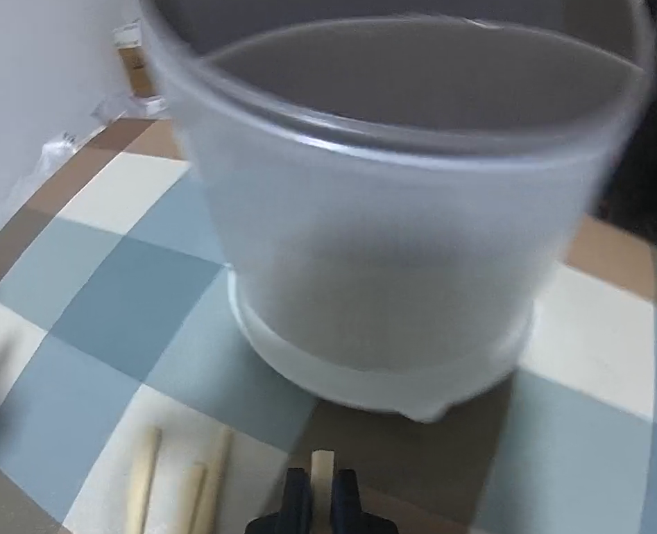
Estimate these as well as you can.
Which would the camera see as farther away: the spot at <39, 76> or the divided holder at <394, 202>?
the spot at <39, 76>
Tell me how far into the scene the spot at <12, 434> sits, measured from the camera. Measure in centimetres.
12.9 cm
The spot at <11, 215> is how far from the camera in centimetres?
68.4 cm
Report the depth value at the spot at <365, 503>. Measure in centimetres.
11.3 cm
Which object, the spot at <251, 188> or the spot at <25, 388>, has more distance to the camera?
the spot at <25, 388>
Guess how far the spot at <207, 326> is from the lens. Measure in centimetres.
15.8 cm
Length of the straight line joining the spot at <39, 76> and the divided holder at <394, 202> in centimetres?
105.1 cm
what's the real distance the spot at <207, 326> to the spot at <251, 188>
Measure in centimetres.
9.8 cm
